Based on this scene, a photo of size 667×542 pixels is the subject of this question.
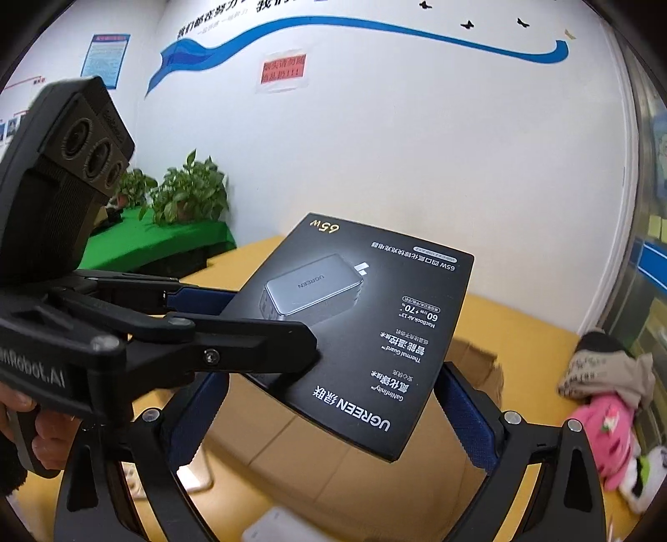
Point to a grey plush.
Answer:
(604, 374)

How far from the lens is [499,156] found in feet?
2.017

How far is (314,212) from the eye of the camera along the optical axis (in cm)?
98.7

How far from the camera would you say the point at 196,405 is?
7.6 centimetres

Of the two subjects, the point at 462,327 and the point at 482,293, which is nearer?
the point at 462,327

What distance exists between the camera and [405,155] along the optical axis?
29.84 inches

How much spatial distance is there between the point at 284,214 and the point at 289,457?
95.8 cm

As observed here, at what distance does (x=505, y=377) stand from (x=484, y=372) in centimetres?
11.2

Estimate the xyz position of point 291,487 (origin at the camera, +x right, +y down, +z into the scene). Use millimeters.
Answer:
(-44, 231, 226)

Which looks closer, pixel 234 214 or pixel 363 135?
pixel 363 135

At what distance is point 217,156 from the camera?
1091 mm

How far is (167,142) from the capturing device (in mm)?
1220

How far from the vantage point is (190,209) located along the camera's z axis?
103.0cm

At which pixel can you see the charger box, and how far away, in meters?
(359, 334), 0.109 meters

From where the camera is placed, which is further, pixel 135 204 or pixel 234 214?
pixel 135 204

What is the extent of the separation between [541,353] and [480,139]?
68.0 centimetres

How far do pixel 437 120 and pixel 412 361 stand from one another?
34.21 inches

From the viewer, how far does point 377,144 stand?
78.2cm

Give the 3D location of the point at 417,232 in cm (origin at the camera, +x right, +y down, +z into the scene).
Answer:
(30.8, -19.1, 84.5)
